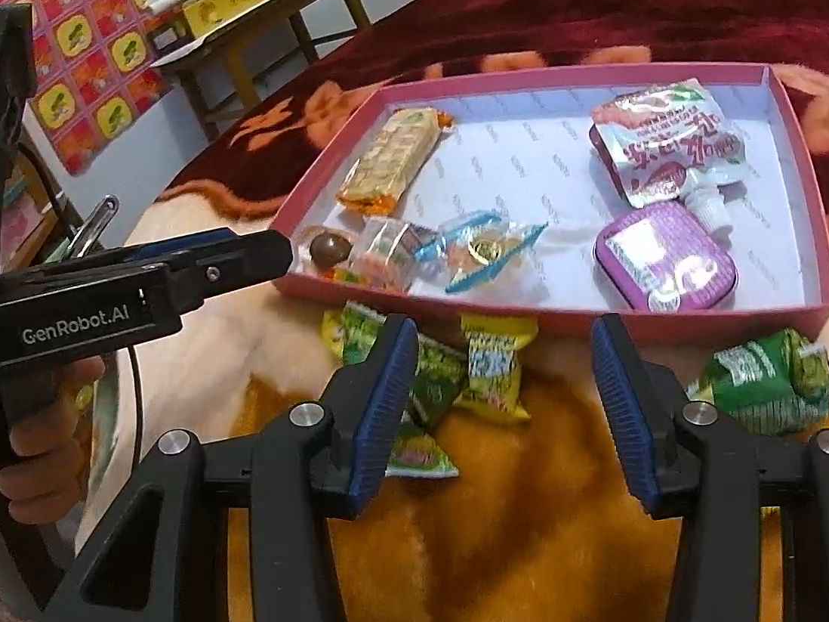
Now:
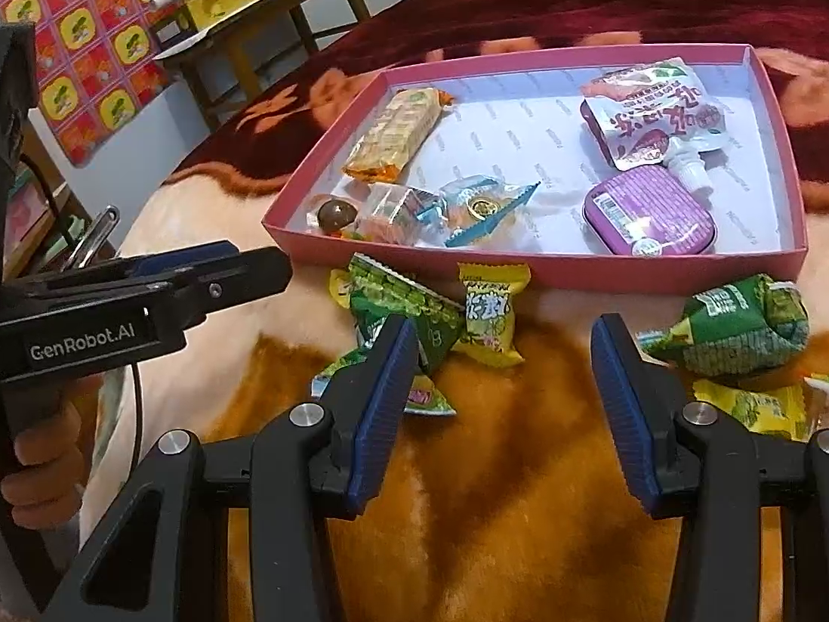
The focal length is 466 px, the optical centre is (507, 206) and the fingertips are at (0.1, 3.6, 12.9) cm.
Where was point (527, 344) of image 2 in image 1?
[534, 399]
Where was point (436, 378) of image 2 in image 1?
[437, 434]
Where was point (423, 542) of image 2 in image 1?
[425, 604]
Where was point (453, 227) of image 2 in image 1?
[453, 267]
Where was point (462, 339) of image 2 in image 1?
[464, 395]
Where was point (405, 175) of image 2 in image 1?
[401, 206]
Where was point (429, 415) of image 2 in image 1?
[430, 476]
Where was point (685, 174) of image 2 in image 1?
[704, 211]
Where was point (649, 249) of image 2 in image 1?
[666, 297]
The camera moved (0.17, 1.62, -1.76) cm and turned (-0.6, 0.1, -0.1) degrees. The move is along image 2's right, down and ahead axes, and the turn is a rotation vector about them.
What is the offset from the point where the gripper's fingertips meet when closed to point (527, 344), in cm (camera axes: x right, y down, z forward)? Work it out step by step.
Match in image 1: (534, 399)
Lens distortion: too large to triangulate
Depth by eye ~ 19.2 cm
Right of the camera ~ 0.8 cm
Down from the camera ~ 5.9 cm
Offset = (right, down, depth) - fingertips = (0.8, 5.9, 19.2) - (0.1, 3.6, 12.9) = (0.7, 2.3, 6.3) cm
Between the fingers? no
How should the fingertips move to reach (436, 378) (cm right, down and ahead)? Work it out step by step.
Match in image 1: (437, 434)
Lens distortion: too large to triangulate
Depth by eye ~ 19.1 cm
Right of the camera ~ -3.1 cm
Down from the camera ~ 7.5 cm
Offset = (right, down, depth) - fingertips = (-3.1, 7.5, 19.1) - (0.1, 3.6, 12.9) = (-3.2, 3.9, 6.2) cm
Between the fingers? no
